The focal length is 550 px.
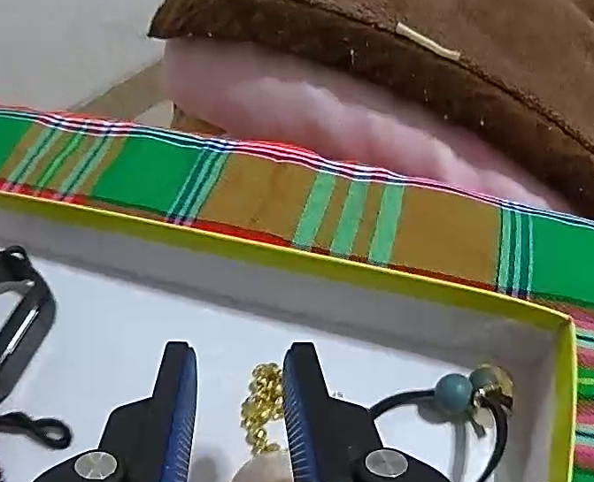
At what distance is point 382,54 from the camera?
0.281 m

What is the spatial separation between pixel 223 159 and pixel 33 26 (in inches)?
30.42

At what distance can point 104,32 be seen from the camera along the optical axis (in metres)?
0.931

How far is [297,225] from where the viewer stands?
0.224 metres

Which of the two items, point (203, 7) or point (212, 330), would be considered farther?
point (203, 7)

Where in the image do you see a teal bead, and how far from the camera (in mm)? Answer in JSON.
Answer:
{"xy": [452, 409], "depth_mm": 163}

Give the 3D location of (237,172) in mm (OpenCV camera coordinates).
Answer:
(-27, -31, 245)

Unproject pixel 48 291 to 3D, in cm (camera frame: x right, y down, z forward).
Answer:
(-9.3, 2.0, 19.0)

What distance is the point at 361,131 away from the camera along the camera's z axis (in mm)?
287

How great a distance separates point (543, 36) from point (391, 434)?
0.859 feet

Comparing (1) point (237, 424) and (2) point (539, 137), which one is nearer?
(1) point (237, 424)

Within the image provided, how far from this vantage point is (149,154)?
10.11 inches

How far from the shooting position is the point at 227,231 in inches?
8.83

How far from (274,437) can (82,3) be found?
3.044 feet

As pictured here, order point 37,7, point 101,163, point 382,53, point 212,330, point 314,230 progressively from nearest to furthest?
1. point 212,330
2. point 314,230
3. point 101,163
4. point 382,53
5. point 37,7

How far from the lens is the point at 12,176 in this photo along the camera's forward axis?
25.5 cm

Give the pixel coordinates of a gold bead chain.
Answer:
(262, 405)

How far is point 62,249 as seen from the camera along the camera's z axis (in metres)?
0.211

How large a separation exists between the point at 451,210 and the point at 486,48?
124mm
